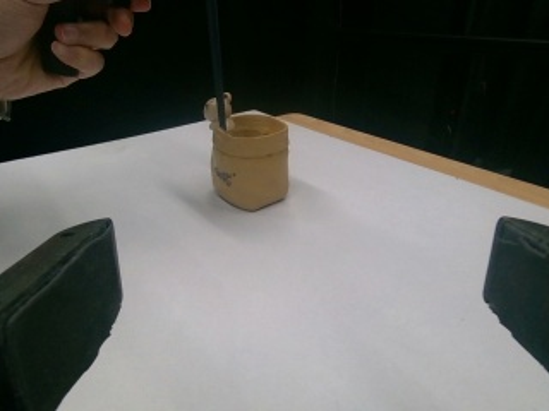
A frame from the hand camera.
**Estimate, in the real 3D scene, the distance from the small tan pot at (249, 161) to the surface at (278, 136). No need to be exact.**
4 cm

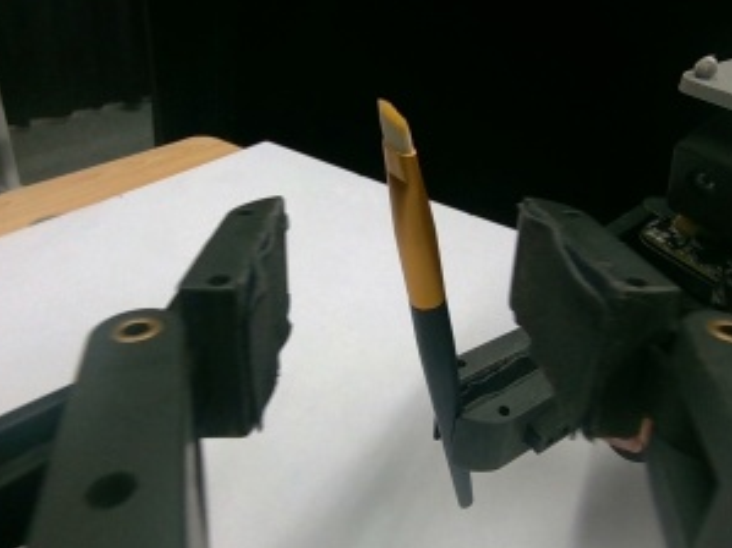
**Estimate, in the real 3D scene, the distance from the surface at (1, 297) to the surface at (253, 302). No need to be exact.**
32 cm

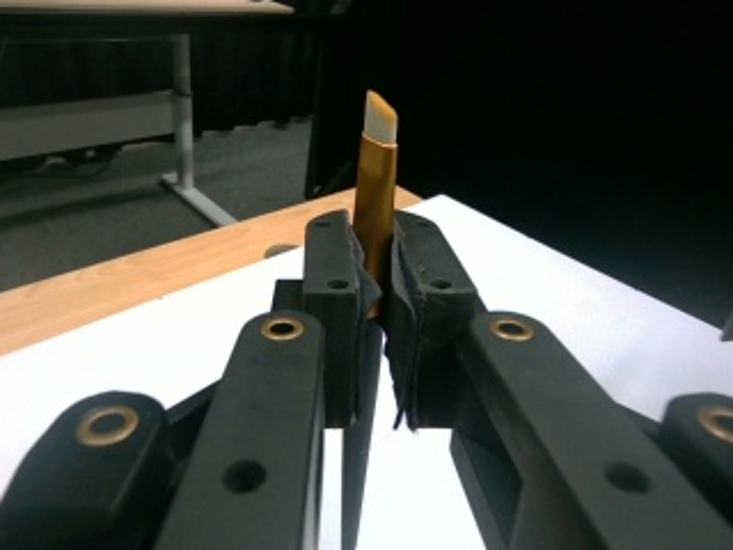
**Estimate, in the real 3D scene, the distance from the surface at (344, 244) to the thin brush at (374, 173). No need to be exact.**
2 cm

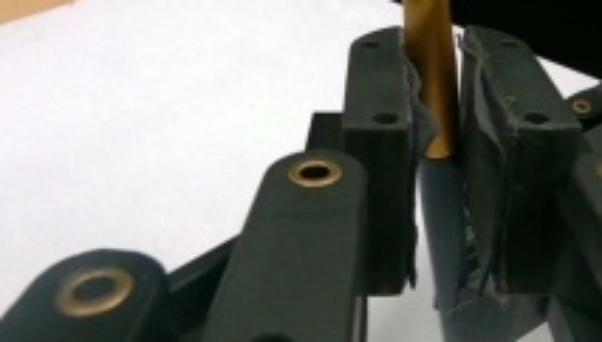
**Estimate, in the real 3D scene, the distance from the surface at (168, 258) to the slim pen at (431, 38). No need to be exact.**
21 cm

